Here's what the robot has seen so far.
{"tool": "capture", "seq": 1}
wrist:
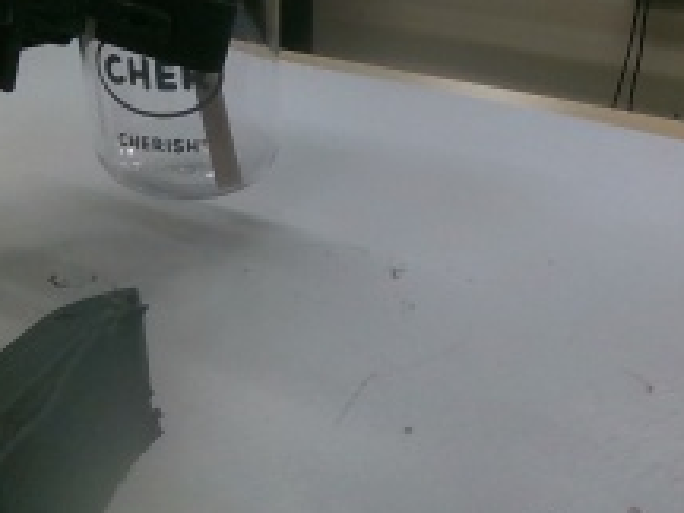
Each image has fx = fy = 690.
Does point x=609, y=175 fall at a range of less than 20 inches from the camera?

yes

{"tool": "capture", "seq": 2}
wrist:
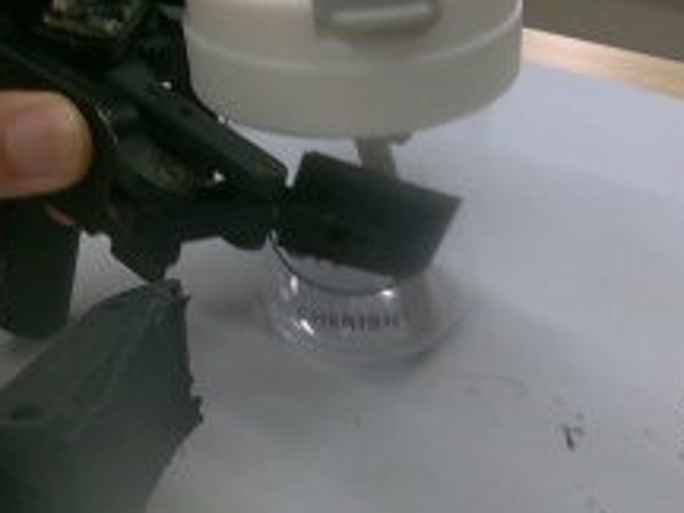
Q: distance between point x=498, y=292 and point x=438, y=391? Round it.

2 inches

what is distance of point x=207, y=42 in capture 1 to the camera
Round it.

9 inches

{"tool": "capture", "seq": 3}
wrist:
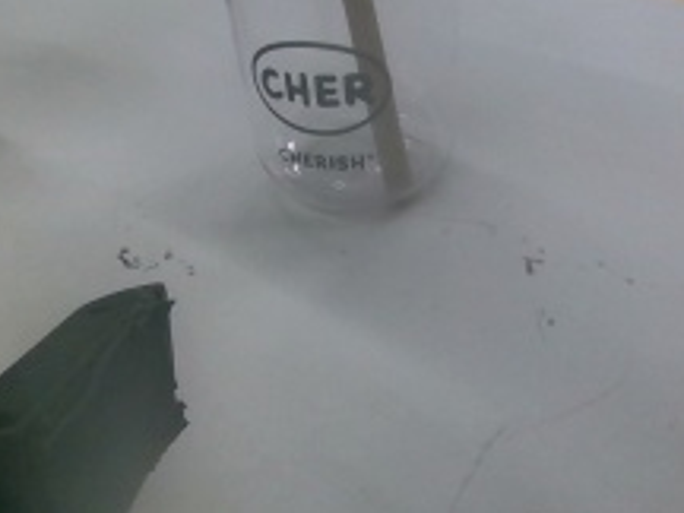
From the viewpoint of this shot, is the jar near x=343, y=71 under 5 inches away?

no

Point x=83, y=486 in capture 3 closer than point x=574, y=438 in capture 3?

yes

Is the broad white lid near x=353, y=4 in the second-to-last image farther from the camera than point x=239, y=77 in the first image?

no

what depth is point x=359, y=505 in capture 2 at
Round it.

7 inches

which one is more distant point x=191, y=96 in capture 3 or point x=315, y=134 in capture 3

point x=191, y=96 in capture 3

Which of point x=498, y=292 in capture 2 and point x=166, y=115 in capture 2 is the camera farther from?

point x=498, y=292 in capture 2

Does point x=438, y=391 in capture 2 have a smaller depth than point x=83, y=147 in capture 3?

yes

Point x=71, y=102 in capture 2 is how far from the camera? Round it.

5 inches

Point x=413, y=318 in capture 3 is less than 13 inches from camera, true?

yes

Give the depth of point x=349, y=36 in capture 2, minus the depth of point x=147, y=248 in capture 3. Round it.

-4 inches

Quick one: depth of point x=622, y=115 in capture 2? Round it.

13 inches

